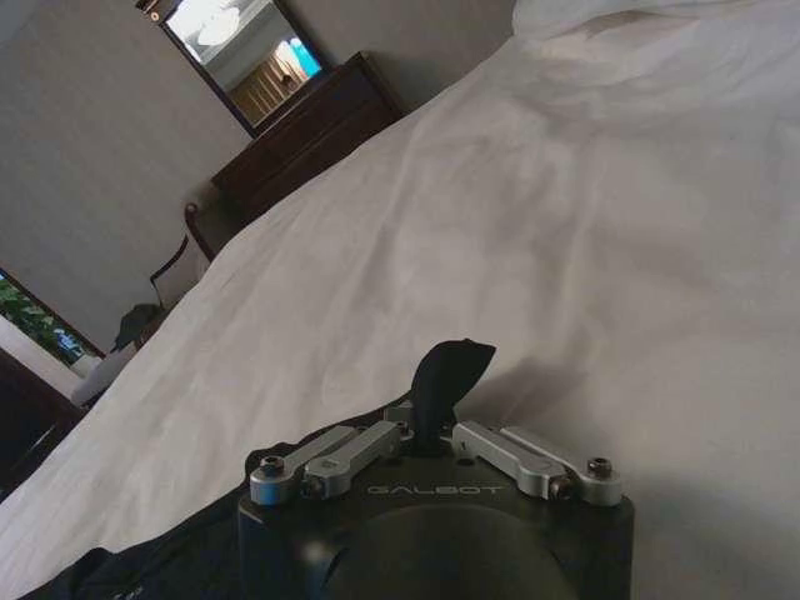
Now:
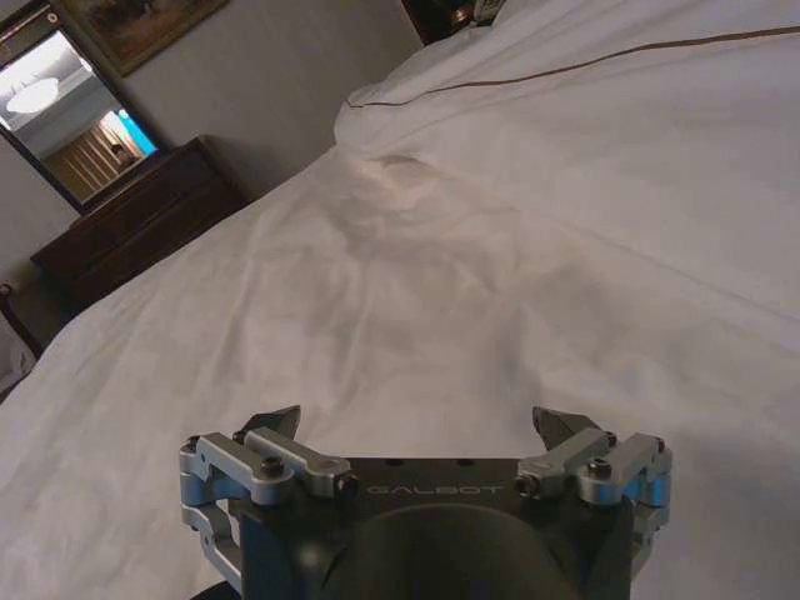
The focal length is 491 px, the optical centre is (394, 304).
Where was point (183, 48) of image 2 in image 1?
out of view
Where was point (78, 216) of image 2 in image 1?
[250, 140]
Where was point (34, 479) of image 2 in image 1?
[166, 396]
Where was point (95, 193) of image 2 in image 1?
[266, 116]
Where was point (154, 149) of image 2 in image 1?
[318, 69]
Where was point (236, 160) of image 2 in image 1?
[398, 78]
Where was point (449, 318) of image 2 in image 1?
[798, 223]
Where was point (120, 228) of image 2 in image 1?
[285, 150]
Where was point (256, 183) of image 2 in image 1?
[417, 102]
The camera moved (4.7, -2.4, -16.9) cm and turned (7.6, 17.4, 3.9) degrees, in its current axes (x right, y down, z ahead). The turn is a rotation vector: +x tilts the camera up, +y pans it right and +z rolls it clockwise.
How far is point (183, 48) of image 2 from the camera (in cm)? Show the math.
In image 1: out of view, so can't triangulate
Depth ≈ 294.1 cm
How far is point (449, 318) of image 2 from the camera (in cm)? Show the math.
In image 1: (798, 223)
Lens distortion: small
Without the rotation = (798, 223) rotated by (-7.6, -17.4, -3.9) degrees = (586, 279)
Parallax in x = 586 − 449 = 137 px
Pixels from centre = 586 − 394 = 192 px
Depth = (focal length × move right − pixels from centre × move ahead) / parallax = (491 × 4.7 − 192 × (-16.9)) / 137 = (2307.7 − (-3244.8)) / 137 = 5552.5 / 137 = 40.5 cm
